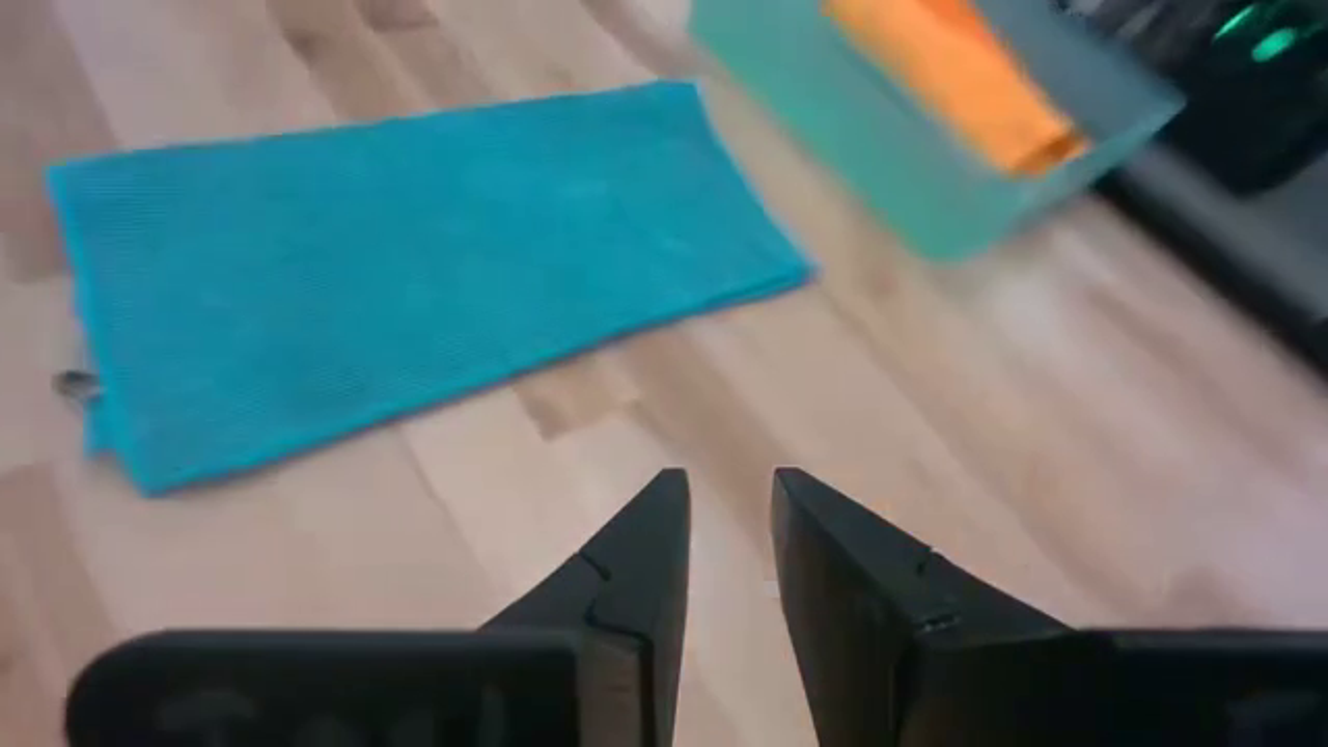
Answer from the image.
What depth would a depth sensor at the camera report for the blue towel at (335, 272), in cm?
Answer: 27.0
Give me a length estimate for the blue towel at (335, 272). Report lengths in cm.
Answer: 28.6
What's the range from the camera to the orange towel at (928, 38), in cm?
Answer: 41.8
